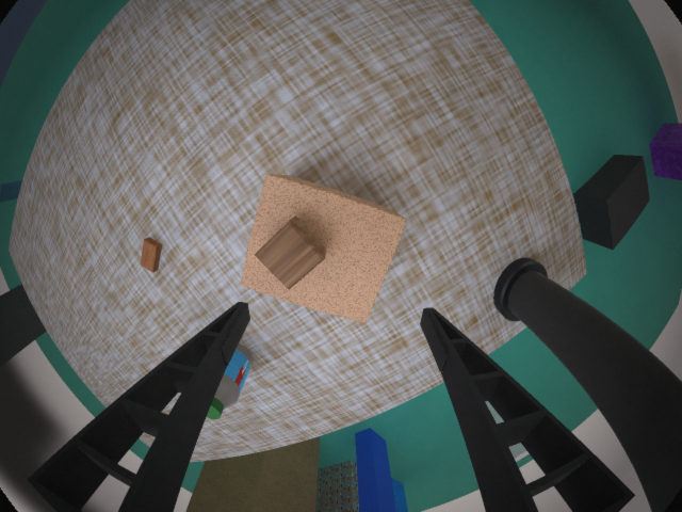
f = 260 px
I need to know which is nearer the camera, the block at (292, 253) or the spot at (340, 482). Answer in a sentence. The nearer one is the block at (292, 253).
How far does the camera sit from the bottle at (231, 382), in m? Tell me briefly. Close to 0.258 m.
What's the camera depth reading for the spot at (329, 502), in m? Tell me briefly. About 1.436 m.
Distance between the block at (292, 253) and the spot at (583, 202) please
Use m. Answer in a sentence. The distance is about 1.811 m.
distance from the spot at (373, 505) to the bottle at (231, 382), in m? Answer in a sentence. I'd say 1.585 m.
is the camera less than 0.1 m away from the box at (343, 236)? No.
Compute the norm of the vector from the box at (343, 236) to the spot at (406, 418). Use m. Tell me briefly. Looks like 1.941 m.
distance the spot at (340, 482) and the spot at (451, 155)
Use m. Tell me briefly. Close to 2.468 m.
